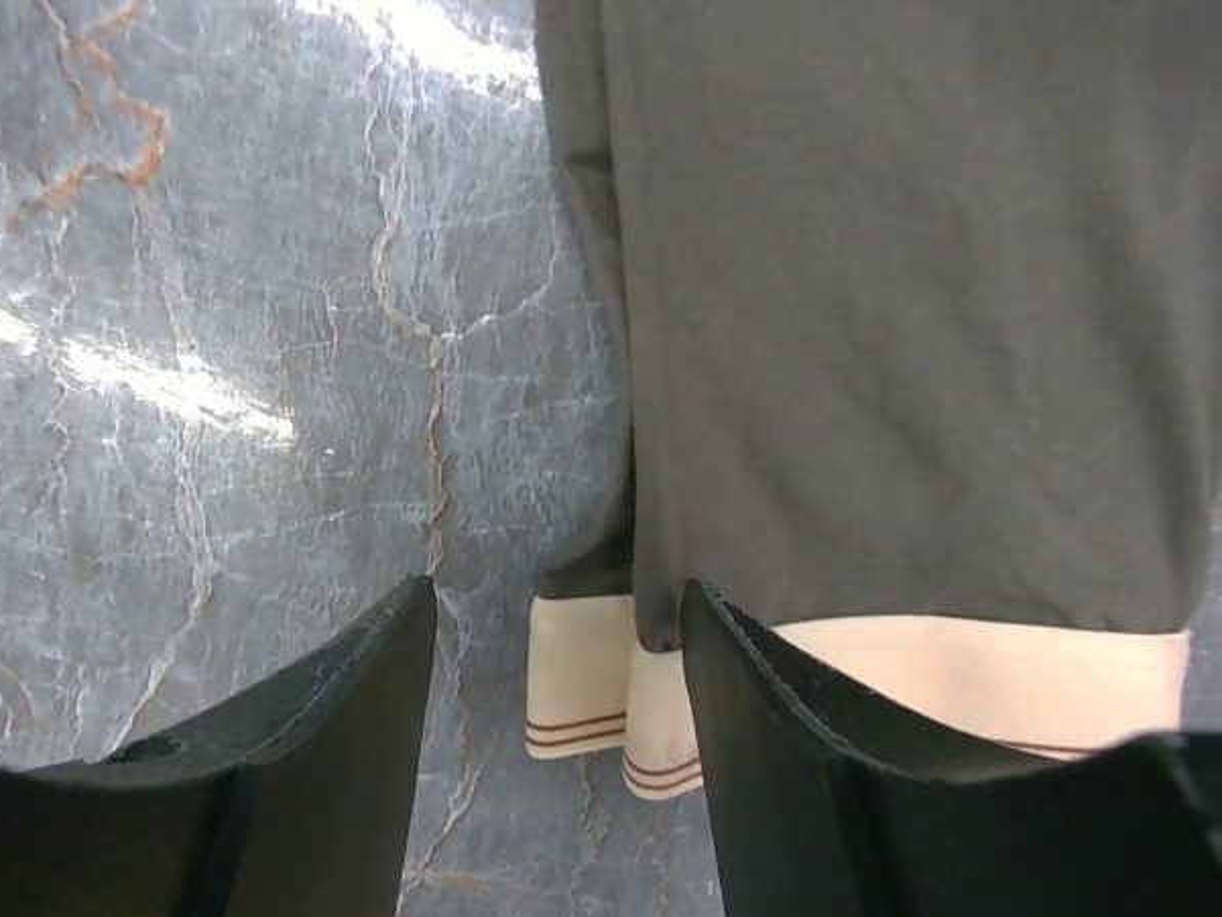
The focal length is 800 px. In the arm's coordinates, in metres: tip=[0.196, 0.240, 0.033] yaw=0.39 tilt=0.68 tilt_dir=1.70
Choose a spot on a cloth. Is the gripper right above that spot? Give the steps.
Cloth: pixel (903, 238)
Spot straight below the gripper: (536, 565)
Gap right in the picture: about 0.079 m
Gap up in the picture: about 0.069 m
Picture right, in the arm's axes = (cos(yaw), sin(yaw)) = (cos(0.39), sin(0.39)) = (0.925, 0.380)
Picture up, in the arm's axes = (-sin(yaw), cos(yaw)) = (-0.380, 0.925)
Move = gap right * picture right + gap up * picture up = 0.079 * (0.925, 0.380) + 0.069 * (-0.380, 0.925) = (0.047, 0.094) m
Goal = tip + move = (0.196, 0.240) + (0.047, 0.094) = (0.243, 0.334) m
Length of the move = sqrt(0.047^2 + 0.094^2) = 0.105 m
Lined up (within 0.02 m)? 0.105 >= 0.02, so no
